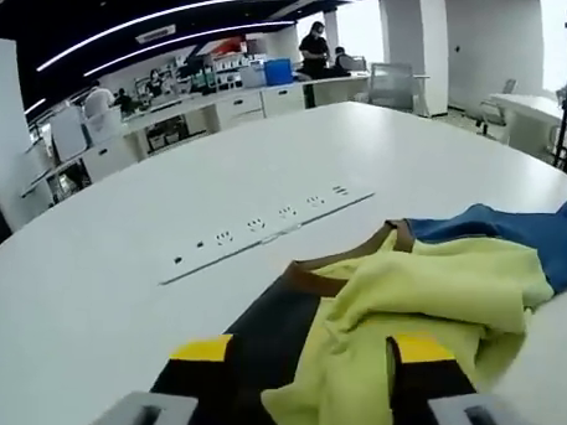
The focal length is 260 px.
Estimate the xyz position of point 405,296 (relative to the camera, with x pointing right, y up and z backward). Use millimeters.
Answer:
(72, -50, -139)

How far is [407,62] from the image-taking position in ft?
11.280

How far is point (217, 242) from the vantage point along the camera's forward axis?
1.002ft

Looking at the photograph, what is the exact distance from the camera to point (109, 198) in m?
0.525

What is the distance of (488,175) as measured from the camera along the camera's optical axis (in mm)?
342

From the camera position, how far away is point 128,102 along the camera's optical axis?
432.7cm

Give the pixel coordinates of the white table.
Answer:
(62, 297)

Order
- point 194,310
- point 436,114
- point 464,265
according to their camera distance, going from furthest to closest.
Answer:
point 436,114
point 194,310
point 464,265

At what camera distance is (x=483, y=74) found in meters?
3.166

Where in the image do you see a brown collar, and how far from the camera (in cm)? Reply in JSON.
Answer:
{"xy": [315, 280], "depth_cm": 21.7}

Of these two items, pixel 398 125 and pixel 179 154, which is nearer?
pixel 398 125

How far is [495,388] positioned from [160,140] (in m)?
4.832

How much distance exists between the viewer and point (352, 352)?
5.23 inches

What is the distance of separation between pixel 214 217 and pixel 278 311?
0.195 metres

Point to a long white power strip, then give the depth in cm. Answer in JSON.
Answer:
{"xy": [267, 217], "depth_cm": 33.3}

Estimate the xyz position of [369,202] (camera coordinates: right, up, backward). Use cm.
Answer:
(11.0, 1.4, -32.4)

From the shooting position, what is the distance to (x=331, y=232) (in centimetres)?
28.6

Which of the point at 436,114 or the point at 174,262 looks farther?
the point at 436,114

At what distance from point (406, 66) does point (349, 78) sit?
0.635 metres

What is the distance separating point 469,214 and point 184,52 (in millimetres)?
6953
